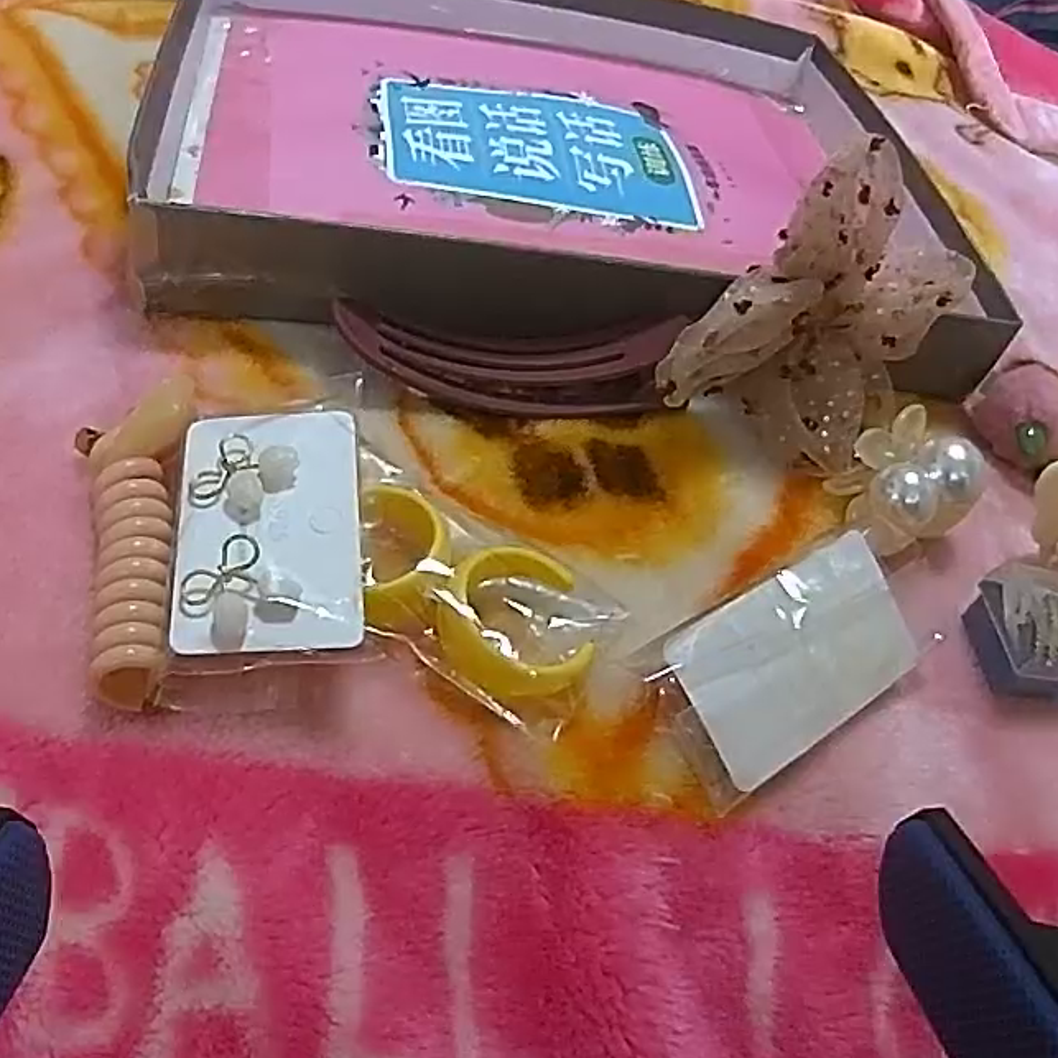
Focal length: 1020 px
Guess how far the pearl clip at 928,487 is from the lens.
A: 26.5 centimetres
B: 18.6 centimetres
A
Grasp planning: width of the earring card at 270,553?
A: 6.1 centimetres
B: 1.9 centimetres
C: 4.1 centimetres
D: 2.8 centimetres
C
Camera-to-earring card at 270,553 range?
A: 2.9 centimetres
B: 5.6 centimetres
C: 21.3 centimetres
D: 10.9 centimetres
C
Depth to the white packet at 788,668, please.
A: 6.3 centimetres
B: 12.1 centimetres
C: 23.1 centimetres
C
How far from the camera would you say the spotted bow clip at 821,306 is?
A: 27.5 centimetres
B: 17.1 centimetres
A
